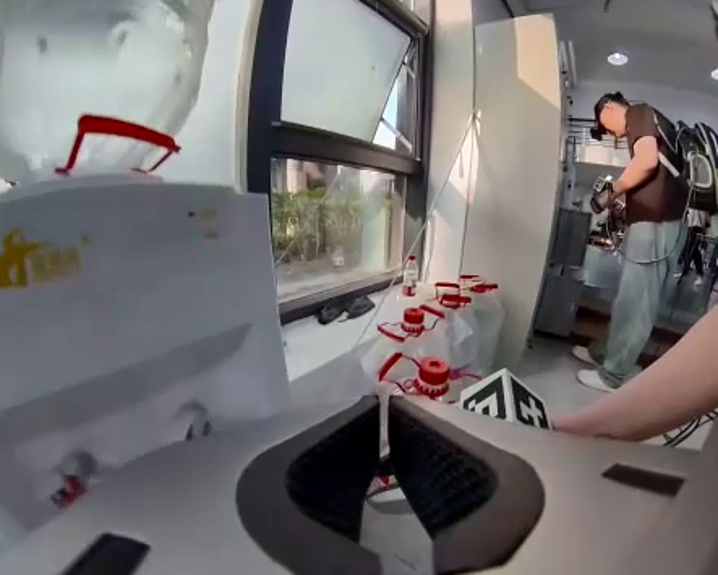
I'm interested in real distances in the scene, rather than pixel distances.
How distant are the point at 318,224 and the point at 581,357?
179.5 centimetres

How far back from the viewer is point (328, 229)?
1.098m

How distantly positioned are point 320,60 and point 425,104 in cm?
66.1

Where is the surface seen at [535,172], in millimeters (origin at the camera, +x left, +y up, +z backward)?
(-777, 510, -863)

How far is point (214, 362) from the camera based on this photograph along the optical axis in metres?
0.174

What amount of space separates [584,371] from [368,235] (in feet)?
5.066

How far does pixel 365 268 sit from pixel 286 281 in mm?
504

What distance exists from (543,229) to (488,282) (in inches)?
14.92

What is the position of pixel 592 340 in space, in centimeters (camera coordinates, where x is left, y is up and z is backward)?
(-157.1, -38.8, -123.9)

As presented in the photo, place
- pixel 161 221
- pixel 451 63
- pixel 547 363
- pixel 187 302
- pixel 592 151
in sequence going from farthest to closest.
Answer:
pixel 592 151 → pixel 547 363 → pixel 451 63 → pixel 187 302 → pixel 161 221

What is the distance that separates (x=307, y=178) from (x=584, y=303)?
2.207 meters

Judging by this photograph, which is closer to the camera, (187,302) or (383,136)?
(187,302)

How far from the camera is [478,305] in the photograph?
982mm

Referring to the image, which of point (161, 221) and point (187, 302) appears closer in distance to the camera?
point (161, 221)

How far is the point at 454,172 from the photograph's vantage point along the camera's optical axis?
3.754 feet

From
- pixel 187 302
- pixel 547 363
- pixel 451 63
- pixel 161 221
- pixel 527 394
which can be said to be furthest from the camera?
pixel 547 363

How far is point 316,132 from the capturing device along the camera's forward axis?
0.782 meters

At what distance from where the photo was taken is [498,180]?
99.7 centimetres

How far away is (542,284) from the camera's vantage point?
1.002 m

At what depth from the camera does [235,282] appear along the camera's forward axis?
16.7 cm

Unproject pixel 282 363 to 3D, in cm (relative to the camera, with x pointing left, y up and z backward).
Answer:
(7.1, -7.1, -22.1)

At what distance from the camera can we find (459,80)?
969mm

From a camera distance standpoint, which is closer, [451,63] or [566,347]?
[451,63]
